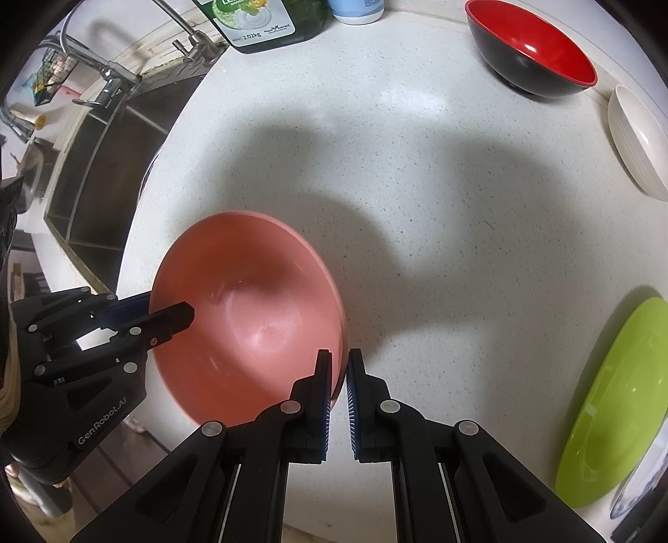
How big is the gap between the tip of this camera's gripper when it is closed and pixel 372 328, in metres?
0.04

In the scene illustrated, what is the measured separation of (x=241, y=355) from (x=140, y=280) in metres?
0.15

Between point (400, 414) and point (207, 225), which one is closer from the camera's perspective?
point (400, 414)

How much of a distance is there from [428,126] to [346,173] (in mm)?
72

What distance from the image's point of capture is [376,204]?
15.8cm

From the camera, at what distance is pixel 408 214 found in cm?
15.4

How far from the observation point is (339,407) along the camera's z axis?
16.0cm

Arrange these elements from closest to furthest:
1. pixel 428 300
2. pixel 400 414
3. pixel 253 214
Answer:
1. pixel 400 414
2. pixel 253 214
3. pixel 428 300

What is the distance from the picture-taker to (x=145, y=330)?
0.11 meters

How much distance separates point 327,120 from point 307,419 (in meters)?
0.19

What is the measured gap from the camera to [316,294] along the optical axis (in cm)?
14.6

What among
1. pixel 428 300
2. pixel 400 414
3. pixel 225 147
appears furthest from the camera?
pixel 225 147

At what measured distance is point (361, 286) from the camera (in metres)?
0.16

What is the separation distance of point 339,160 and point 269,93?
10.9cm

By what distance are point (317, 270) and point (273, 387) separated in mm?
91

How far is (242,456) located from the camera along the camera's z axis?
6.1cm

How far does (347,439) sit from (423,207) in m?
0.16

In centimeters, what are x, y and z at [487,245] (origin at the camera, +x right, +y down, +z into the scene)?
(9.6, -2.6, 14.3)

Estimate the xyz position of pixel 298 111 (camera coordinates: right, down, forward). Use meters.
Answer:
(-0.032, -0.142, 0.172)

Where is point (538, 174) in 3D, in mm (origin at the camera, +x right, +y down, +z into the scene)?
(149, -82, 133)

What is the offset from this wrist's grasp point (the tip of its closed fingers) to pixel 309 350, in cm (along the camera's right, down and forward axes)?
(-1.8, 0.3, 2.6)

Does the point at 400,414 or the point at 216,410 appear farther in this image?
the point at 216,410

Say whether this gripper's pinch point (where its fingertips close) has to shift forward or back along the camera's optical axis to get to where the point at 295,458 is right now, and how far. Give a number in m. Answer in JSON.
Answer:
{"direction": "back", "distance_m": 0.064}

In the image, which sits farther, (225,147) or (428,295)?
(225,147)

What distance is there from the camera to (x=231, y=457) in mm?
61

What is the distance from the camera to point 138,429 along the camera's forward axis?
0.683 feet

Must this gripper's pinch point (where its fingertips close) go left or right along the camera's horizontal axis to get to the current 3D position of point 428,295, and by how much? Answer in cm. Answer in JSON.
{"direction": "right", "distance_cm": 5.4}
